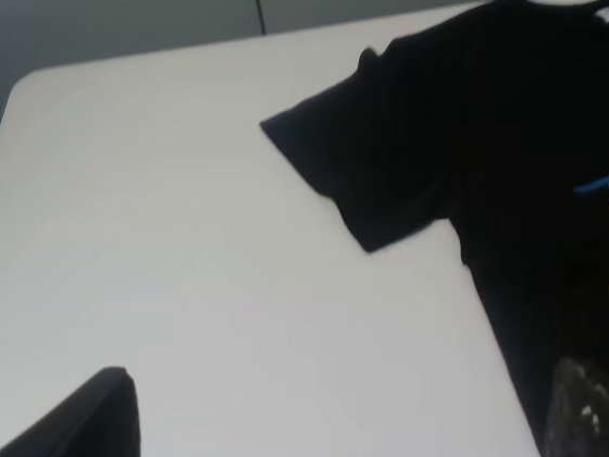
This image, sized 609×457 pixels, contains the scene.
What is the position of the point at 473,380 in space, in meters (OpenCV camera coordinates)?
(0.103, 0.093, 0.407)

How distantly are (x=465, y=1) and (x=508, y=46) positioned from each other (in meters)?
0.190

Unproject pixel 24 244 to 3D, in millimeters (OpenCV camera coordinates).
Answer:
(-217, 12, 519)

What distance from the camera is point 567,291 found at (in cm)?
43.9

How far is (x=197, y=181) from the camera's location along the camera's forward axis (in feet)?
1.774

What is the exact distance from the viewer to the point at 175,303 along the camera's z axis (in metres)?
0.468

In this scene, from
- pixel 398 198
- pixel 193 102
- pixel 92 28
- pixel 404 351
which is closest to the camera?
pixel 404 351

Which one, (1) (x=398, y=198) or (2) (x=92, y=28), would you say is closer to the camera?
(1) (x=398, y=198)

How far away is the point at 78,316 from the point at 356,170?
23.4cm

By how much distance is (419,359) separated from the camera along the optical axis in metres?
0.419

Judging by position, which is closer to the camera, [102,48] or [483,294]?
[483,294]

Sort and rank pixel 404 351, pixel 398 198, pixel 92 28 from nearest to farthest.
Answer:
pixel 404 351
pixel 398 198
pixel 92 28

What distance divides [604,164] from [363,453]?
0.285 metres

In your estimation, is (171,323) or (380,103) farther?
(380,103)

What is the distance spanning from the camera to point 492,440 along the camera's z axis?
1.255ft

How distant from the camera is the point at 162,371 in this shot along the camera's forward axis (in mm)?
435

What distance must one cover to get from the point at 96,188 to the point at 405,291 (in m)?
0.269

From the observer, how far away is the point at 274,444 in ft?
1.298

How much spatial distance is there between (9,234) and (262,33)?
0.393 meters

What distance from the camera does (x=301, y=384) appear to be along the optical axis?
16.45 inches

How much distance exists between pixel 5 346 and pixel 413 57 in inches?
16.17

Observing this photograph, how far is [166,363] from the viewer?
0.439 metres

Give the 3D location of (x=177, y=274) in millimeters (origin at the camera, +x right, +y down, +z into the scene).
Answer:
(-92, 34, 484)
